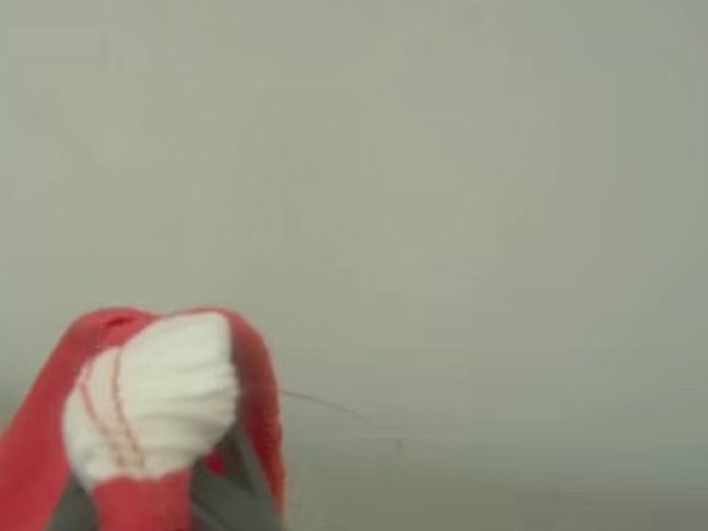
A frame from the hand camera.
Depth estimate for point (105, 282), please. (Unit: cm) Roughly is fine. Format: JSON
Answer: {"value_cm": 50}
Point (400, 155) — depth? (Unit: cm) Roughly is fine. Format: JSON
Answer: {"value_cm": 44}
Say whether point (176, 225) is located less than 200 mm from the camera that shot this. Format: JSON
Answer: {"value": false}
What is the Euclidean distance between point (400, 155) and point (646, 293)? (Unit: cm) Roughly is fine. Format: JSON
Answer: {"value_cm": 16}
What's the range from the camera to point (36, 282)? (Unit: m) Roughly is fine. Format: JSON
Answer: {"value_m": 0.50}
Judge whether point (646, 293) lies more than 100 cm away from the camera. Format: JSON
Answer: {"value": false}
